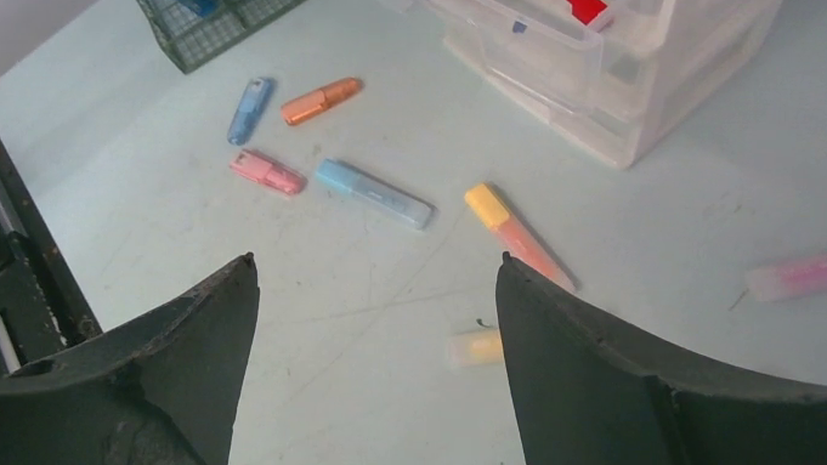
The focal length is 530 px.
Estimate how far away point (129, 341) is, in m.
0.09
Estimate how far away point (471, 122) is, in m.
0.49
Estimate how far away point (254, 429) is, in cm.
41.0
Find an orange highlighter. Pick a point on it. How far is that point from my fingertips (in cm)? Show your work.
Where the fingertips would meet: at (376, 267), depth ≈ 14.9 cm
Orange highlighter: at (300, 109), depth ≈ 54.1 cm
Ahead = object depth - fingertip depth = 54.1 - 14.9 = 39.2 cm
Right of the fingertips ≈ -8.3 cm
Down from the fingertips ≈ -11.8 cm
Distance = √(ahead² + right² + down²) = √(39.2² + (-8.3)² + (-11.8)²) = 41.8 cm
